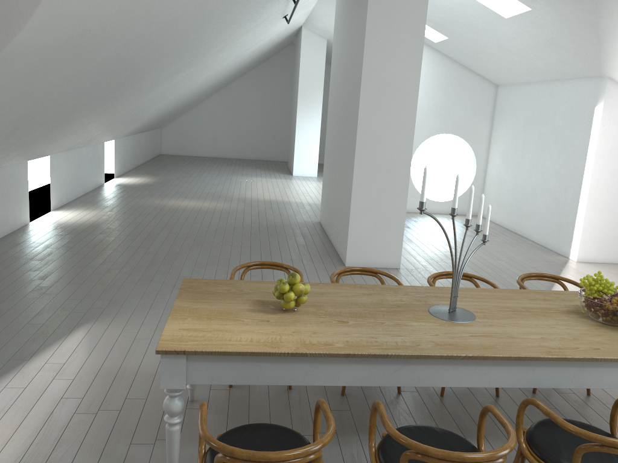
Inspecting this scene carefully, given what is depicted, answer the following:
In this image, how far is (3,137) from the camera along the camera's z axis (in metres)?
5.38

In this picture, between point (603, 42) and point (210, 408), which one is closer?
point (210, 408)

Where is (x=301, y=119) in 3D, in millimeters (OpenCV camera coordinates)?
(-213, -2711, 15124)

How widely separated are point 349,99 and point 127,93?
3.09m

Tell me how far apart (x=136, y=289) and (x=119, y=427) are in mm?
2420

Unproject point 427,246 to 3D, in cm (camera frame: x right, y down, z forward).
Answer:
(179, 46, 806)

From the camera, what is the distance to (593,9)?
5.69m

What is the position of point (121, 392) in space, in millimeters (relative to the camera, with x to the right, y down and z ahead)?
(-1227, 1155, 3492)

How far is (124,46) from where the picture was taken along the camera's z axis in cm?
489

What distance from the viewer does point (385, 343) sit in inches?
103

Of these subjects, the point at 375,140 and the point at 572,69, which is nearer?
the point at 375,140

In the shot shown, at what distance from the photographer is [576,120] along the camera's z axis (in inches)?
311

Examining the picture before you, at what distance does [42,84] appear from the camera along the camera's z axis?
4.44 m

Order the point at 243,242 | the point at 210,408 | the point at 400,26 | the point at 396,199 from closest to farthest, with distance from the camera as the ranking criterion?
the point at 210,408 < the point at 400,26 < the point at 396,199 < the point at 243,242

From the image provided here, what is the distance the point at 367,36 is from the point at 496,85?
5.30 meters

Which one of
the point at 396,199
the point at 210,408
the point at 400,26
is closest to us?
the point at 210,408

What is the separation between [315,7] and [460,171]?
8.44 m

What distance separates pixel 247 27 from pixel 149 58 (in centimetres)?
285

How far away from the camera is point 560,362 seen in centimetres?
265

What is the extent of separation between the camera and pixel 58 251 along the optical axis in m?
6.47

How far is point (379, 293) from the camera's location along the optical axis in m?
3.33

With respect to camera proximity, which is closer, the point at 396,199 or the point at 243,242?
the point at 396,199

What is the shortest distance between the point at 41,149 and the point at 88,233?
136 centimetres
